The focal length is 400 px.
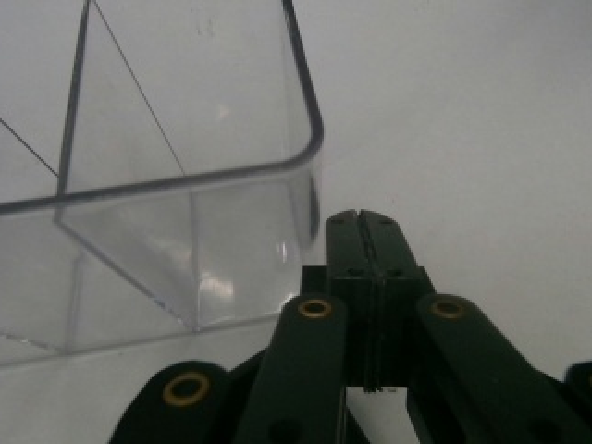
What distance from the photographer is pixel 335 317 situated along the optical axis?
0.070 m

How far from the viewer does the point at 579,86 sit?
7.23 inches

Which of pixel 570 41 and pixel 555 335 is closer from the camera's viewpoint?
pixel 555 335

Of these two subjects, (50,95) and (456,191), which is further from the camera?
(50,95)

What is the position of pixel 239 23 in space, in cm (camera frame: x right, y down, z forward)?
(-2.9, -10.4, 21.1)

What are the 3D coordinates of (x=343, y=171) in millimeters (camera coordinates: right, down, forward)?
(20, -21, 166)

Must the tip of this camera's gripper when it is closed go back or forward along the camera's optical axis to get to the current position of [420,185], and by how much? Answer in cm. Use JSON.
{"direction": "forward", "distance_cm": 4.8}

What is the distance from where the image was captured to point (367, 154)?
0.556 feet

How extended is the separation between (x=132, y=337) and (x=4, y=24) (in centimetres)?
18.9

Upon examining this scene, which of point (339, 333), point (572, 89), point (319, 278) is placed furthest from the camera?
point (572, 89)

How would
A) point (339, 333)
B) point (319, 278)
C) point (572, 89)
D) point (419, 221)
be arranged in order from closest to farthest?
1. point (339, 333)
2. point (319, 278)
3. point (419, 221)
4. point (572, 89)

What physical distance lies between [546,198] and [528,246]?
0.081 ft

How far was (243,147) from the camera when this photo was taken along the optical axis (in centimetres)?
17.3

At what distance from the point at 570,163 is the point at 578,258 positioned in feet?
0.145

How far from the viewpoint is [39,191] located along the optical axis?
0.167m

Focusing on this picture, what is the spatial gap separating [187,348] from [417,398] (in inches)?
3.27

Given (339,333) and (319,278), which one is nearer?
(339,333)

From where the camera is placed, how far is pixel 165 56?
0.659ft

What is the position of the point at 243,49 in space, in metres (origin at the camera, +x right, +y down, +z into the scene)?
(-0.026, -0.086, 0.202)

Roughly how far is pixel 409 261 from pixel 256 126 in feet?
0.377

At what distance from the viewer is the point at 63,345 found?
0.434 ft

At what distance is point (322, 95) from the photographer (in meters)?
0.186

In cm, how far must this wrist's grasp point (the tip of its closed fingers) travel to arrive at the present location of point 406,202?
5.5

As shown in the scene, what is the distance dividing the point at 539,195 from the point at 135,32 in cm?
20.7

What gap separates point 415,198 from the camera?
0.519 feet

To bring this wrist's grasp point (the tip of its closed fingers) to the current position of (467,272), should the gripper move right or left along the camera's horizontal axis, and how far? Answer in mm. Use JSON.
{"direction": "right", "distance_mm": 47}

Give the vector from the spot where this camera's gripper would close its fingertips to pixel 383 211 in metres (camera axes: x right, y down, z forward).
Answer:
(0.019, -0.011, 0.043)
